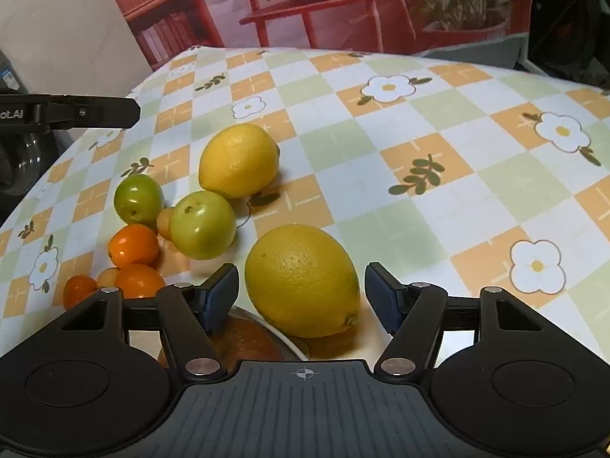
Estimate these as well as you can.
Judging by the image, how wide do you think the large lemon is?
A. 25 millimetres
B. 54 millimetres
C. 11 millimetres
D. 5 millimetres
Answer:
B
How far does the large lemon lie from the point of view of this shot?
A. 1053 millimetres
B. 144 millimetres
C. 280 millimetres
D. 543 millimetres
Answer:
B
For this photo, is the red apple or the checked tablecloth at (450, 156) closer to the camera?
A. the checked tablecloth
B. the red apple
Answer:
B
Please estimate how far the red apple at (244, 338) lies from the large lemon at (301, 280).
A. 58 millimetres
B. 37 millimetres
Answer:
B
